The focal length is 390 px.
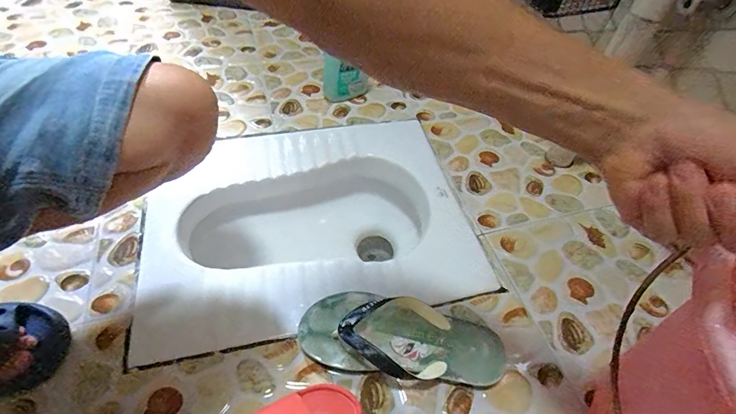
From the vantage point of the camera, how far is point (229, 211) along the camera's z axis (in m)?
0.683

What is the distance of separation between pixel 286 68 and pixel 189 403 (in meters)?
0.739

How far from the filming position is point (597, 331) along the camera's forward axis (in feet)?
1.842

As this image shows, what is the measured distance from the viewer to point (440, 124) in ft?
2.765

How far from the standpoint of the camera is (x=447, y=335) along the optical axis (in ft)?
1.732

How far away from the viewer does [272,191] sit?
70.2 cm

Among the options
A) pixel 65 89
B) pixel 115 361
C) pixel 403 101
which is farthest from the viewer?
pixel 403 101

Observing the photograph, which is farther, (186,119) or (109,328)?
(109,328)

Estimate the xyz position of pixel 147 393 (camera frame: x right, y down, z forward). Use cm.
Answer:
(-26.7, 22.6, 47.0)

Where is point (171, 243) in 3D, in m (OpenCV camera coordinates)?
(-0.311, 0.059, 0.617)

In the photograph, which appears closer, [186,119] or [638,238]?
[186,119]

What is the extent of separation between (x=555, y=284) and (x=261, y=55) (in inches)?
32.88

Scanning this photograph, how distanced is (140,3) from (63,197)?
97.9 centimetres

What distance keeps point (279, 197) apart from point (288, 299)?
0.217m

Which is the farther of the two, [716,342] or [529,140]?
[529,140]

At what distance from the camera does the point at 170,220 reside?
2.111 ft

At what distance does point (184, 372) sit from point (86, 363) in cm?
12.0

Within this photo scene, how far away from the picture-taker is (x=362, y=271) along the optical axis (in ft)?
1.984

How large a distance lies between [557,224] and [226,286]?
558 millimetres

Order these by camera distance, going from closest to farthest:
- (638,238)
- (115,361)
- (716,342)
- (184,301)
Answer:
1. (716,342)
2. (115,361)
3. (184,301)
4. (638,238)

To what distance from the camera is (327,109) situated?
2.790 feet

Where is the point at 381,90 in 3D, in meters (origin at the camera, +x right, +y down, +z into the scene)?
(0.031, -0.276, 0.921)

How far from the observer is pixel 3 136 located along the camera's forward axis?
1.132 ft
